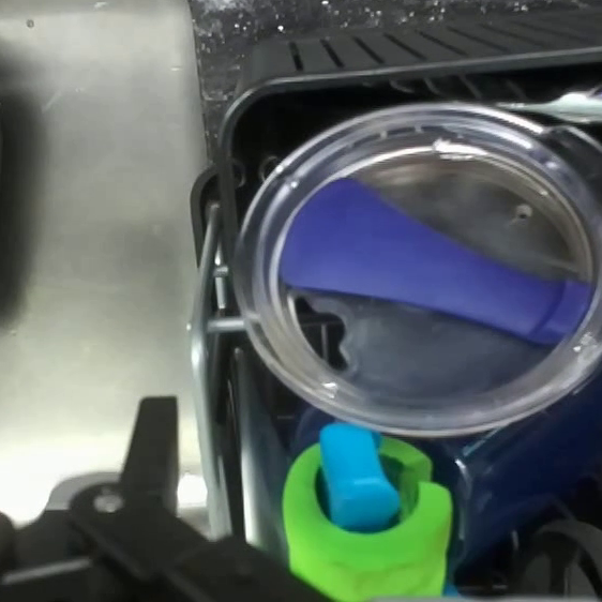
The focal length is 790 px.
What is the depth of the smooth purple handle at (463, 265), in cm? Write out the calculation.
True size ≈ 7.1 cm
Edge pixels: (291, 226), (590, 295)
Size in the image = sqrt((590 - 291)^2 + (295 - 226)^2) = 307 px
Depth = focal length * true size / size in the image = 790 * 7.1 / 307 = 18.3 cm
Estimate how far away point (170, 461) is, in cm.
13.0
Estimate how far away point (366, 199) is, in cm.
19.5
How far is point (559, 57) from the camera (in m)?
0.171
